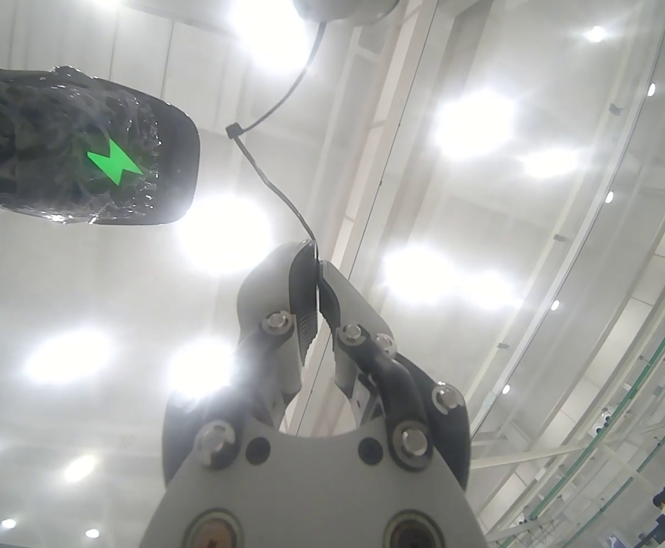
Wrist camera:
Estimate how far from the lens the surface at <28, 320> is. (in metres)
3.01
Estimate how far from the lens the surface at <104, 531> is. (in metres)
3.67
Estimate how far from the lens the surface at <155, 20> is. (in metres)
2.95
Estimate how far from the lens the surface at <572, 233> is. (in metres)
3.37
Estimate how far from the lens the surface at <35, 358> is. (in metres)
3.15
Estimate how far from the lens the surface at <164, 329> is. (in metres)
3.81
What distance is the surface at <319, 92> from the camera at? (in metres)
4.00
